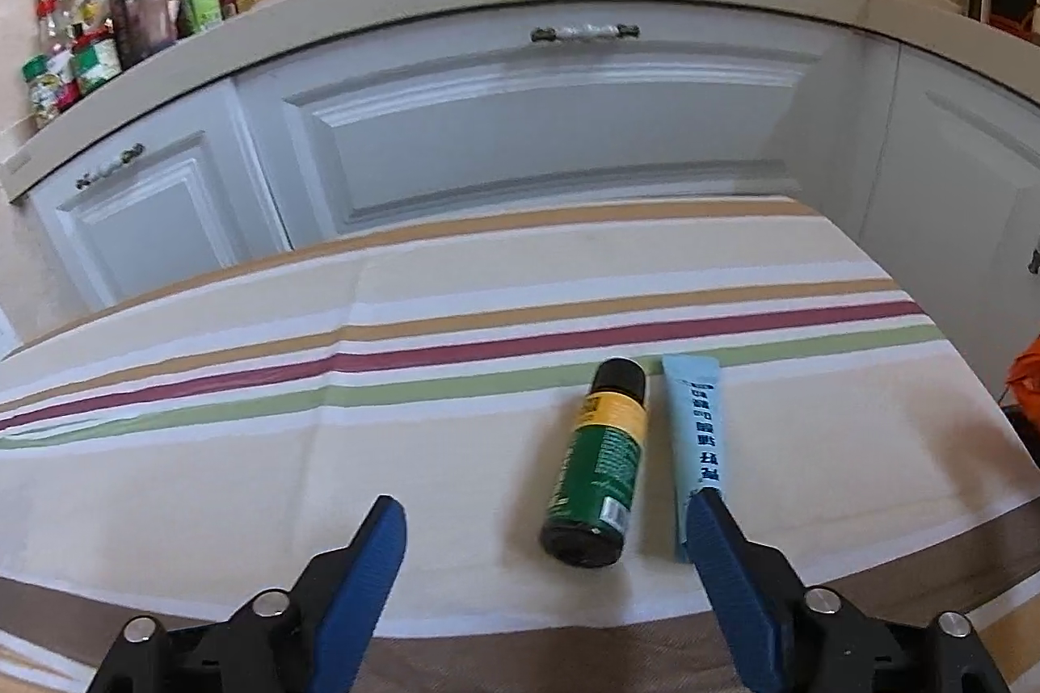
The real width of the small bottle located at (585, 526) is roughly 2 centimetres.
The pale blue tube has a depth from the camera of 18 centimetres.
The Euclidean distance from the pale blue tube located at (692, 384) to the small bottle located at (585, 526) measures 8 centimetres.
